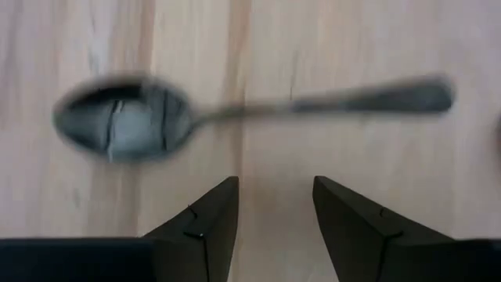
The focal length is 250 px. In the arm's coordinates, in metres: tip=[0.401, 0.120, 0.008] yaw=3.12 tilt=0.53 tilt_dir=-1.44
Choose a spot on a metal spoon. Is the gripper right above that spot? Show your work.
Metal spoon: pixel (234, 110)
Where the gripper would land: (276, 185)
Offset right in the image ≈ -0.019 m
Offset up in the image ≈ 0.034 m
Image right, in the arm's axes = (cos(yaw), sin(yaw)) = (cos(3.12), sin(3.12)) = (-1.000, 0.022)
Image up, in the arm's axes = (-sin(yaw), cos(yaw)) = (-0.022, -1.000)
Move = offset right × image right + offset up × image up = -0.019 × (-1.000, 0.022) + 0.034 × (-0.022, -1.000) = (0.018, -0.034) m
Target = tip + move = (0.401, 0.120) + (0.018, -0.034) = (0.419, 0.086) m
Length of the move = √(0.018² + (-0.034)²) = 0.038 m
Lined up (within 0.02 m)? 0.038 ≥ 0.02, so no
